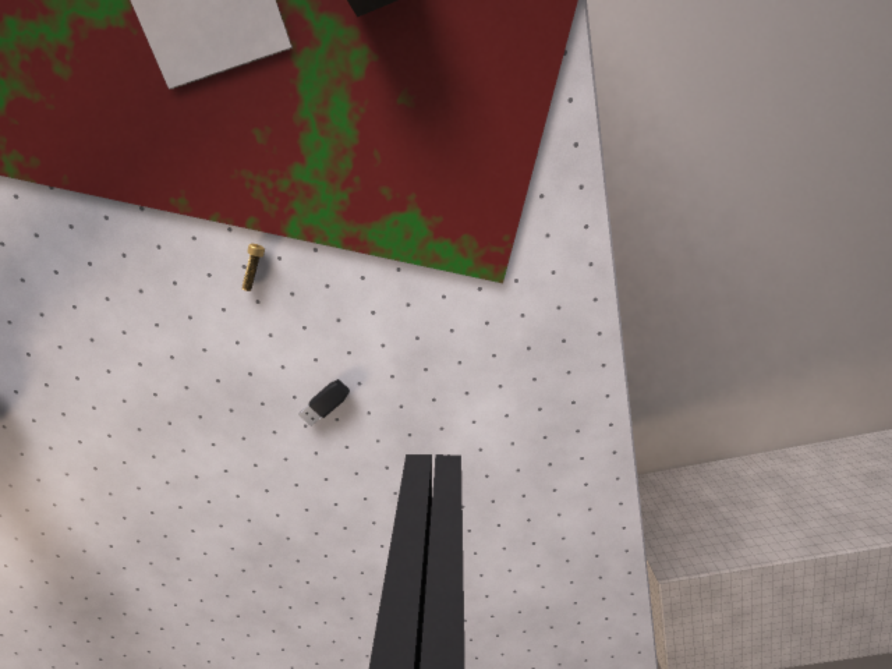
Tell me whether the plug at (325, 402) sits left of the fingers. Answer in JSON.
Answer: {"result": true}
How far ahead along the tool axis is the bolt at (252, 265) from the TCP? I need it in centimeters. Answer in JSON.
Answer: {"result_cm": 17}
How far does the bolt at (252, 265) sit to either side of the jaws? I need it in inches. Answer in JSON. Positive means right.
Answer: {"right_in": -5}
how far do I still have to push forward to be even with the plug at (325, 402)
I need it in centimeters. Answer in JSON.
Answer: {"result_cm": 17}
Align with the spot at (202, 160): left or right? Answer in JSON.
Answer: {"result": "left"}
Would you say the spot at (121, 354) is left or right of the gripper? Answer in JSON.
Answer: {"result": "left"}
